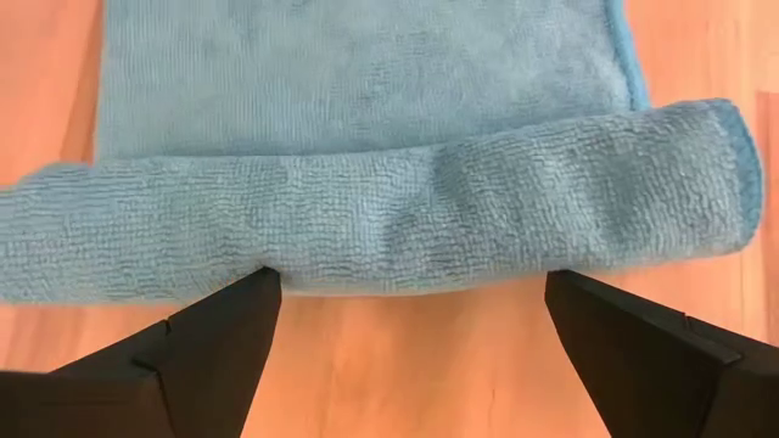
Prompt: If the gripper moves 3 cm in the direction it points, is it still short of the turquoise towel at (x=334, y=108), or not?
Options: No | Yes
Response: Yes

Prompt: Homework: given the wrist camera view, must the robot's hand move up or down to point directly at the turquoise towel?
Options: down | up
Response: up

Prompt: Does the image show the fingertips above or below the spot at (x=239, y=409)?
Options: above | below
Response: above

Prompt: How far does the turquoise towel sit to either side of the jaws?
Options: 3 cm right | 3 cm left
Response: 3 cm left

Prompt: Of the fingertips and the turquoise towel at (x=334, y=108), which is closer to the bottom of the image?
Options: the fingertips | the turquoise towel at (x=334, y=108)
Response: the fingertips

